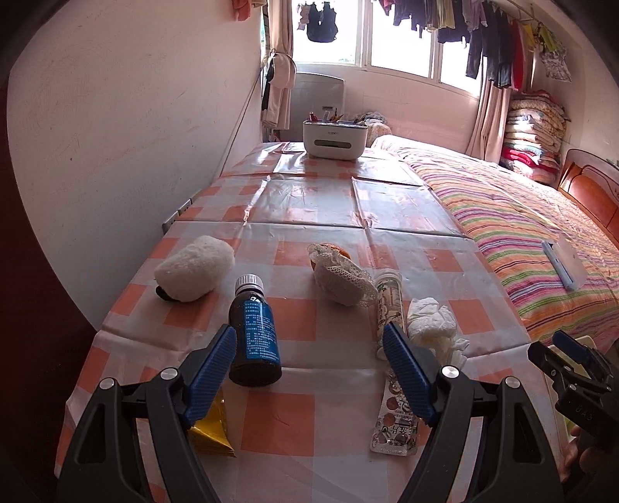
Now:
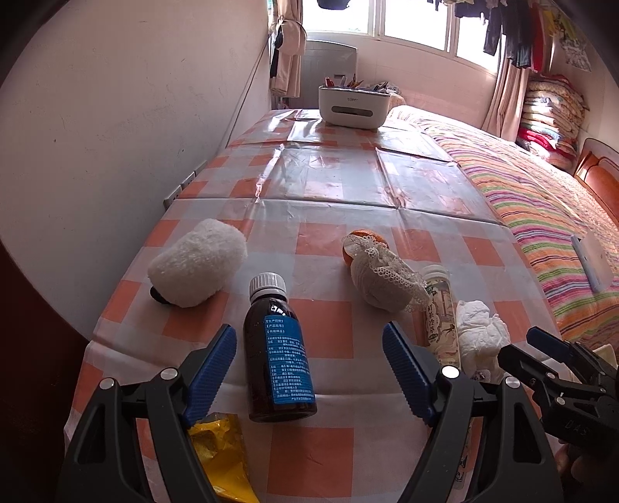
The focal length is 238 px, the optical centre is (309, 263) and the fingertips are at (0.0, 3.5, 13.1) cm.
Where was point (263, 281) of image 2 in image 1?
[246, 279]
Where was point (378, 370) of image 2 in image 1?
[336, 350]
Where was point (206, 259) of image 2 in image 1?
[203, 263]
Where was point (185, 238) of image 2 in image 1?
[185, 249]
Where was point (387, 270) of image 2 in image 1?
[339, 268]
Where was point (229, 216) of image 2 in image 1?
[221, 235]
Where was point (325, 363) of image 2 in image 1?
[292, 344]
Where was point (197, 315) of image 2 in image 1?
[193, 309]
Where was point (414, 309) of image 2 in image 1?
[369, 304]
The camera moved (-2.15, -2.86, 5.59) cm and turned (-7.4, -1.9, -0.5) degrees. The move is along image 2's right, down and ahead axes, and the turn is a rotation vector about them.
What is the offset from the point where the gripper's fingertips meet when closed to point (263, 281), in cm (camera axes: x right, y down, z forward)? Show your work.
Match in image 1: (246, 279)
Lens distortion: small
Without the rotation = (246, 279) rotated by (7.4, 1.9, 0.5) degrees = (254, 248)
Shift in y = 248 − 281 = -33 px
Pixels from centre = 248 − 263 = -15 px
Depth = (focal length × move down − pixels from centre × move ahead) ÷ shift = (238 × (-2.86) − (-15) × 5.59) ÷ (-33) = (-680.68 − (-83.85)) ÷ (-33) = -596.83 ÷ (-33) = 18.1 cm
Right of the camera = (x − centre x) × depth ÷ focal length = (263 − 309) × 18.1 ÷ 238 = -3.5 cm
Down from the camera = (y − centre y) × depth ÷ focal length = (281 − 263) × 18.1 ÷ 238 = 1.4 cm
Offset = (right, down, depth) − fingertips = (-3.5, 1.4, 18.1) − (0.0, 3.5, 13.1) = (-3.5, -2.1, 5.0) cm
Between the fingers? no
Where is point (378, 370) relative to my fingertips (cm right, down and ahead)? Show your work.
Match in image 1: (336, 350)
Lens distortion: too large to triangulate
Estimated depth ≈ 16.7 cm
Right of the camera ≈ 5.4 cm
Down from the camera ≈ 8.4 cm
Offset = (right, down, depth) − fingertips = (5.4, 8.4, 16.7) − (0.0, 3.5, 13.1) = (5.4, 4.9, 3.6) cm
Between the fingers? no
